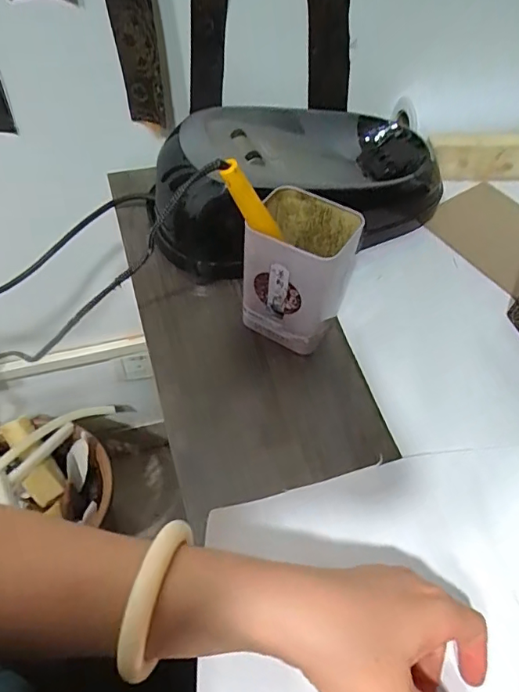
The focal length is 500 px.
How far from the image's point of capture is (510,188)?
58.3cm

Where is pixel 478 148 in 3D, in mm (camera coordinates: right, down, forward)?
(248, -223, 570)

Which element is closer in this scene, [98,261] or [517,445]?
[517,445]

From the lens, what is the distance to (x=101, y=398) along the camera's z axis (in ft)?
2.855

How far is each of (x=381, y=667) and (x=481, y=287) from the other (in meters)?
0.378

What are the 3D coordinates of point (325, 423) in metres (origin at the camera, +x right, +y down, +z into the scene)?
(0.052, 0.062, 0.400)

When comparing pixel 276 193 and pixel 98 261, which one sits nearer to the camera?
pixel 276 193

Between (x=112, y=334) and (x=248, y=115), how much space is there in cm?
37.5

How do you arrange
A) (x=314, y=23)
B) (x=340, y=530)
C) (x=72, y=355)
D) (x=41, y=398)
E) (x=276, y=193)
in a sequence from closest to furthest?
(x=340, y=530) < (x=276, y=193) < (x=314, y=23) < (x=72, y=355) < (x=41, y=398)

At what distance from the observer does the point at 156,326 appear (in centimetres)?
43.7

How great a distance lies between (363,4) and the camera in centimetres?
51.0

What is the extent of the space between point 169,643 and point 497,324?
14.87 inches

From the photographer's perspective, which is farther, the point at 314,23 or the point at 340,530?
the point at 314,23

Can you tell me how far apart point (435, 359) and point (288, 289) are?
0.497 ft

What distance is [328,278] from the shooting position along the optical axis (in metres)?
0.366

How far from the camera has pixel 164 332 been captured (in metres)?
0.437

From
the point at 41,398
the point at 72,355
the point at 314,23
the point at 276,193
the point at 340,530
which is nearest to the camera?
the point at 340,530

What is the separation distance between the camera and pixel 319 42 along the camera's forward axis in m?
0.532

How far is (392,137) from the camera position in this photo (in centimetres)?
55.3

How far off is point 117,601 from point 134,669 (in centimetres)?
3.2

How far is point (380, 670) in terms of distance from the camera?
0.227 m

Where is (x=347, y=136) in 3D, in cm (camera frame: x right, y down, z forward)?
(9.8, -23.1, 55.6)

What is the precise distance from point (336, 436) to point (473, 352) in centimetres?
15.2
